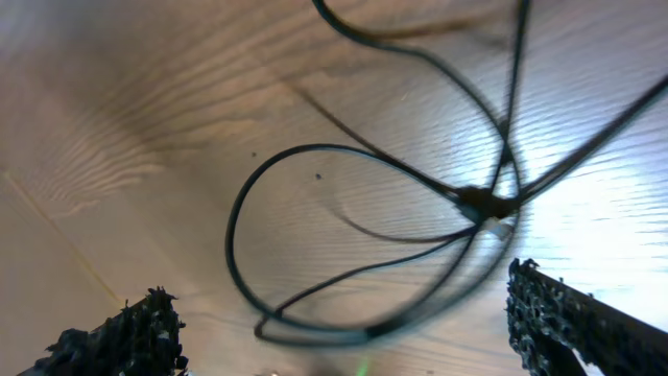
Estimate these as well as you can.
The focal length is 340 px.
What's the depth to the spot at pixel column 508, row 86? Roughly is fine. Somewhere near 17 cm.
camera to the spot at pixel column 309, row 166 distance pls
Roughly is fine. Estimated at 27 cm.
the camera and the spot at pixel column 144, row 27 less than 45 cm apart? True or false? true
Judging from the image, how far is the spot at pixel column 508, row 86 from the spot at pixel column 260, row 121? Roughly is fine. Roughly 18 cm.
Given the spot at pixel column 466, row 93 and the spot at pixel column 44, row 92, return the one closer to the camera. That's the spot at pixel column 466, row 93.
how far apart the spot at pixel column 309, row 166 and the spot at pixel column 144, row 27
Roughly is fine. 18 cm
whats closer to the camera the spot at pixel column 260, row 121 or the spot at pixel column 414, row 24 The spot at pixel column 414, row 24 is closer.
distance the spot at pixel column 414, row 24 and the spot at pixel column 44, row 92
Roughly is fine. Looks like 46 cm.
